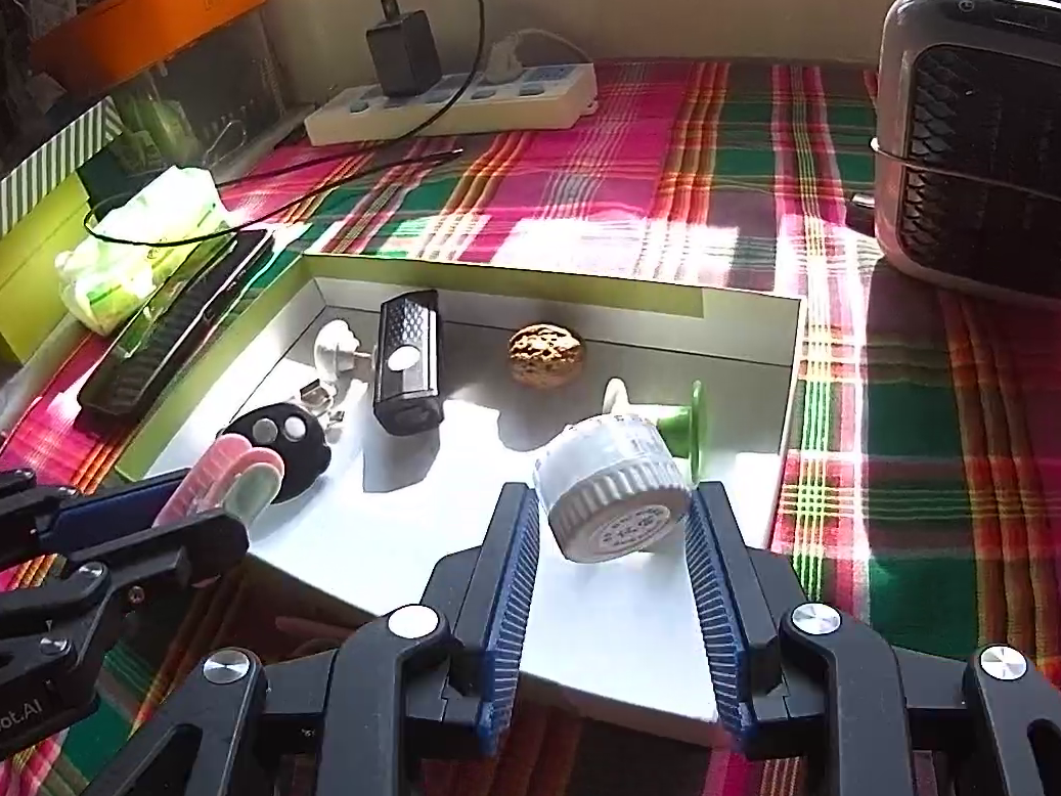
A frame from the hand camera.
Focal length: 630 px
Measured side to side, is the white ribbed cap seen at column 612, row 485 larger than 40 millimeters? Write 1 for yes and 0 for no.
0
Need depth of the small heater seen at column 1010, row 143 from the camera. Use millimeters.
196 millimeters.
Could you estimate how far the white ribbed cap seen at column 612, row 485 is from the camera? Use millimeters.
111 millimeters.
